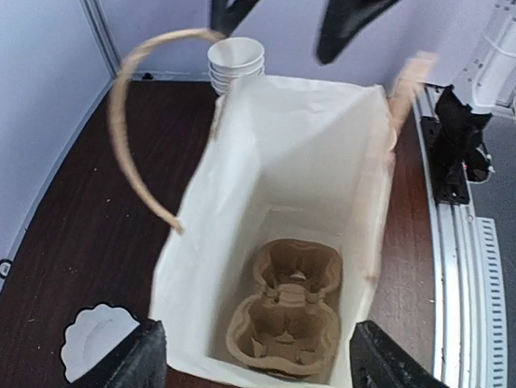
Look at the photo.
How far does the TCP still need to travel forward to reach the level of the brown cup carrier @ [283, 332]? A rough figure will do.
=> Approx. 16 cm.
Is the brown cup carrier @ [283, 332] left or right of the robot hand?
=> That's right.
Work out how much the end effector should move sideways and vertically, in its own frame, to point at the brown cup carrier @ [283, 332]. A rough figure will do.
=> Move the gripper 3 cm right and 20 cm down.
